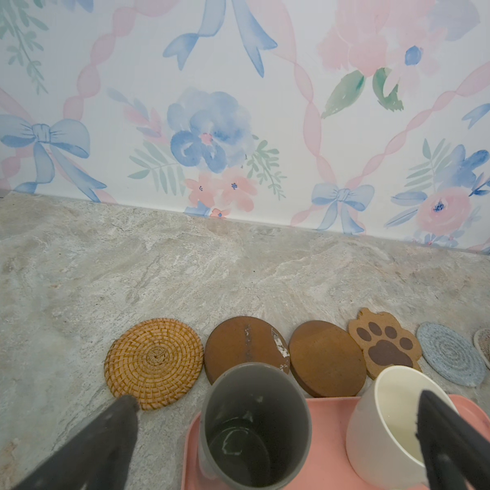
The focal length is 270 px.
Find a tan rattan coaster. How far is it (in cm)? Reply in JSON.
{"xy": [154, 358], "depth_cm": 32.6}
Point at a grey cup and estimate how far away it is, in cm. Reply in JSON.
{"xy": [255, 421], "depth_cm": 27.6}
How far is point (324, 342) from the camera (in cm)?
39.1
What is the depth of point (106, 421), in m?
0.079
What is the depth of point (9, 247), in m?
0.399
